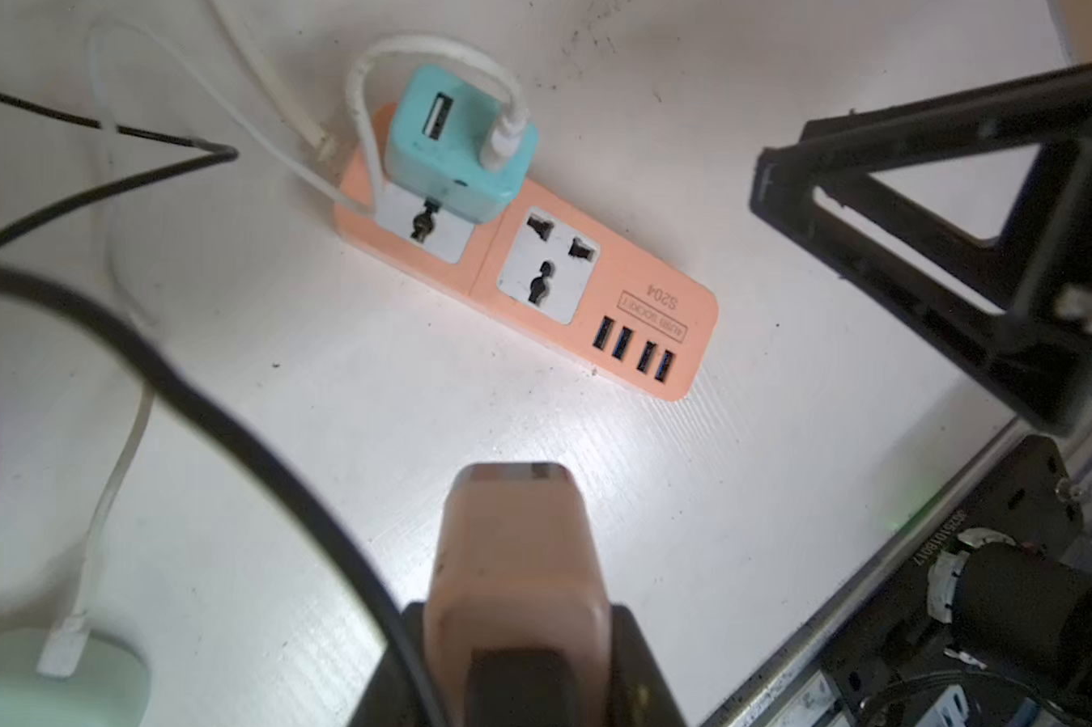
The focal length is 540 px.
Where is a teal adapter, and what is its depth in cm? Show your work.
Position in the image: (444, 117)
Edges: (395, 114), (523, 179)
Apparent size = √((523 − 395)² + (179 − 114)²) = 144 px
True size ≈ 3.9 cm
Depth = focal length × true size ÷ apparent size = 540 × 3.9 ÷ 144 = 14.6 cm
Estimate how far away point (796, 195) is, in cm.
15.9
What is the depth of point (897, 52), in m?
0.292
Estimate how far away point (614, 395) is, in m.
0.253
